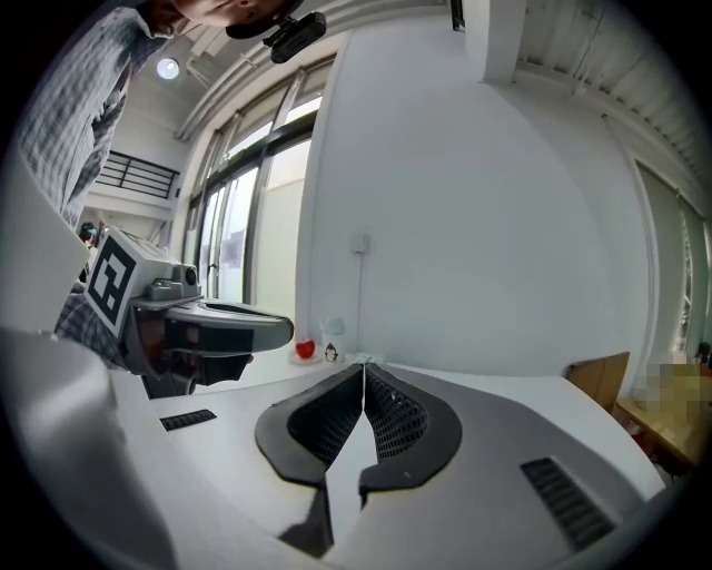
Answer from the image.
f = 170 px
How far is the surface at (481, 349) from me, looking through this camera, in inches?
23.3 inches
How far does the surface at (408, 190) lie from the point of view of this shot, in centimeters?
70.9 centimeters
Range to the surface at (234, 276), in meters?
1.653 meters
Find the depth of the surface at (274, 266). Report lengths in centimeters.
144.6 centimeters
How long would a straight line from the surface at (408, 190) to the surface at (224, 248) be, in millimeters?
2230 millimeters
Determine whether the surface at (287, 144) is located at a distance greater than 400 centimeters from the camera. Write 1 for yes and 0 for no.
0
